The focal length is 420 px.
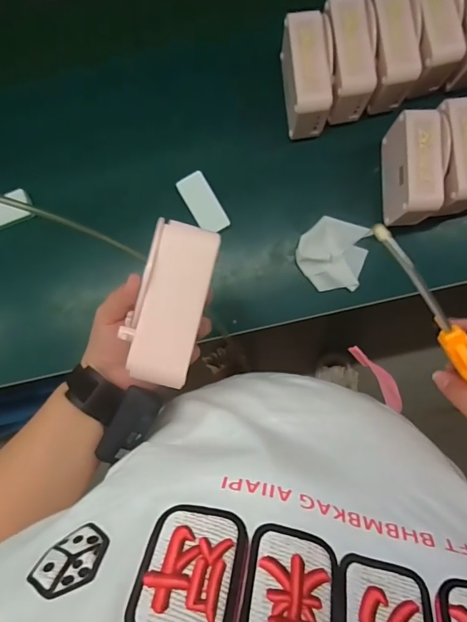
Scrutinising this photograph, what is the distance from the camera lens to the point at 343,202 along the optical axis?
622 millimetres

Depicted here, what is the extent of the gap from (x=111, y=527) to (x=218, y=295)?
1.451 ft

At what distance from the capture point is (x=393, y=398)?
44.3 centimetres

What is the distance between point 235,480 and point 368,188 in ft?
1.690

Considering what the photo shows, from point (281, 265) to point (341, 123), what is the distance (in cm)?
21.7

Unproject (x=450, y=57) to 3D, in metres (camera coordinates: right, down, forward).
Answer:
(0.268, -0.312, 0.526)

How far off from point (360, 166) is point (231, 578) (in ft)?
1.876

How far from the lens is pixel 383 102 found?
574 millimetres

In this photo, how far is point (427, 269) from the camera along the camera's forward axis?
626 mm

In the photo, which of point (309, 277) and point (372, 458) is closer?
point (372, 458)

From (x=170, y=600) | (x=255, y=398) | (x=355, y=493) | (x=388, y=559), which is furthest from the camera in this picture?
(x=255, y=398)

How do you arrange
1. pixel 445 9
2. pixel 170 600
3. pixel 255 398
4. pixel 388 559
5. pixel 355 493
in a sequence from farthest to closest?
pixel 445 9 → pixel 255 398 → pixel 355 493 → pixel 388 559 → pixel 170 600

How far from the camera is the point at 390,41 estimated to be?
0.525m

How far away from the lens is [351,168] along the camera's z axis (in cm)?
61.4

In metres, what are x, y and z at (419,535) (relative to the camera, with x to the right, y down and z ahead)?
(0.090, 0.109, 0.203)

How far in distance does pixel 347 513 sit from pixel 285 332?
111.3 centimetres

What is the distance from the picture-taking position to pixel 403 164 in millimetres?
529

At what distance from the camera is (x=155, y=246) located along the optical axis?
32.4 cm

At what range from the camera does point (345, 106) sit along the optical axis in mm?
564

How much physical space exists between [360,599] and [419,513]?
61 millimetres

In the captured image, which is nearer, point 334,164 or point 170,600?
point 170,600

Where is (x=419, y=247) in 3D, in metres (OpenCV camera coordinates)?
(0.271, -0.092, 0.617)

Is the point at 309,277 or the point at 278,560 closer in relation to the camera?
the point at 278,560
